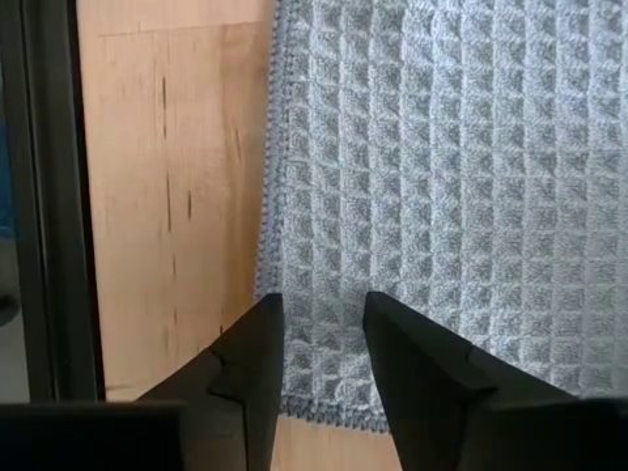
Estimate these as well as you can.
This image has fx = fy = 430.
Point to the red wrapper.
Can't see any red wrapper.
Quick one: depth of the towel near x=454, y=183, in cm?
9.6 cm.
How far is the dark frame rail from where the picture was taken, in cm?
9.8 cm.
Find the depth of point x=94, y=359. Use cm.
10.2 cm.
